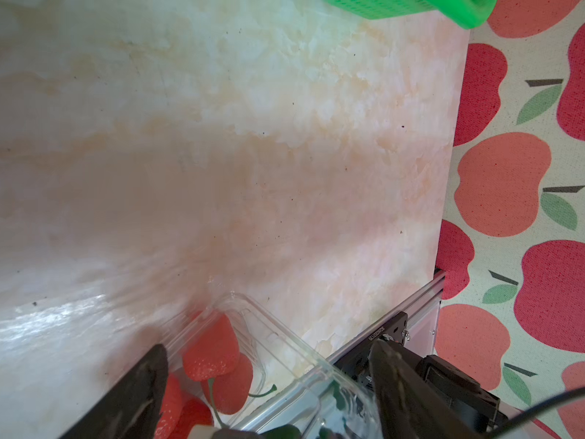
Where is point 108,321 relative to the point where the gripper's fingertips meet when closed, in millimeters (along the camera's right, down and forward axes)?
(-104, 11, 47)

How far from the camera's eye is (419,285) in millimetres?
514

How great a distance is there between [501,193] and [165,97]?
2.034ft

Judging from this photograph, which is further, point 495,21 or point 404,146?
point 495,21

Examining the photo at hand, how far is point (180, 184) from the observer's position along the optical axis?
159 mm

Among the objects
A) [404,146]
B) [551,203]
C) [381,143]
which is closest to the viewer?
[381,143]

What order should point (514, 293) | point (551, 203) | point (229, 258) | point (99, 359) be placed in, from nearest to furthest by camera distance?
point (99, 359) → point (229, 258) → point (551, 203) → point (514, 293)

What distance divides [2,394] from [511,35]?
774 mm

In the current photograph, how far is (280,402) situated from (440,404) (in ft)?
0.830

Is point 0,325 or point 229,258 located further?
point 229,258

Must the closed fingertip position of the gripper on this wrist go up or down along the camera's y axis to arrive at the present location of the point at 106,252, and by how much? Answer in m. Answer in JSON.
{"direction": "up", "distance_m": 0.031}

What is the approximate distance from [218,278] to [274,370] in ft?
0.427

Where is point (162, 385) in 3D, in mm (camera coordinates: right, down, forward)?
(-48, 57, 86)

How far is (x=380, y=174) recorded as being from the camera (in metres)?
0.341

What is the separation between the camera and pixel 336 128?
263 mm

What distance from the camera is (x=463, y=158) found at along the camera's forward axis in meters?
0.568

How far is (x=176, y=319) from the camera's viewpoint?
0.567 ft

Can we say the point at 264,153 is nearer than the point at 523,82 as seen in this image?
Yes

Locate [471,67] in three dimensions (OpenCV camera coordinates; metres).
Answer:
(0.356, -0.289, 0.536)

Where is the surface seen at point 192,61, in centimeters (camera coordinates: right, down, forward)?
(-6.6, -9.6, 15.2)

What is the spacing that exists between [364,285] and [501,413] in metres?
0.175

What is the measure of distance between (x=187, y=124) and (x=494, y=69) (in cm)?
61.3

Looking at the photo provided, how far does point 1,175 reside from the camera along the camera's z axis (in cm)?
10.0

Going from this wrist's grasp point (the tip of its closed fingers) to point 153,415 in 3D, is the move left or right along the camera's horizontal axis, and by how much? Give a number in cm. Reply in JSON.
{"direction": "left", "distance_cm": 3.7}

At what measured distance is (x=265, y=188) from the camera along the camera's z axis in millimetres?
211

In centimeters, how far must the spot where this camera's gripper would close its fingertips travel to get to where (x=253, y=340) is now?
15.0

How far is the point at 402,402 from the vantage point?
7.7cm
